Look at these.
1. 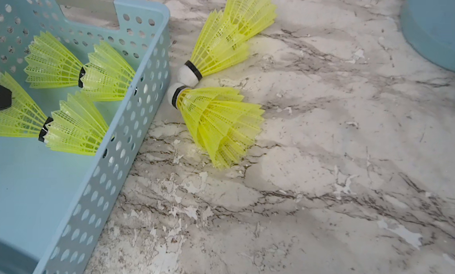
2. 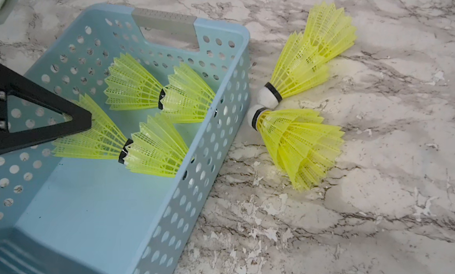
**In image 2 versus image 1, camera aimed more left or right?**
left

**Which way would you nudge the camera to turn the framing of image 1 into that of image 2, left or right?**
left

